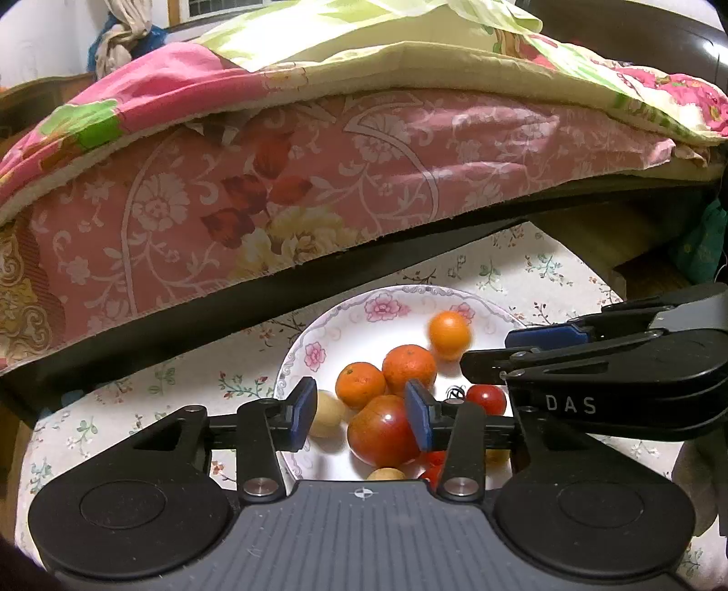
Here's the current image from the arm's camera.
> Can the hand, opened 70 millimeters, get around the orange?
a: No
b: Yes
b
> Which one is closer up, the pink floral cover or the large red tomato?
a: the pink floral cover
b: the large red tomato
b
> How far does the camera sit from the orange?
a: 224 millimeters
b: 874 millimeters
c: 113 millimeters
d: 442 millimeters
a
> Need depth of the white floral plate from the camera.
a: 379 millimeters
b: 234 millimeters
b
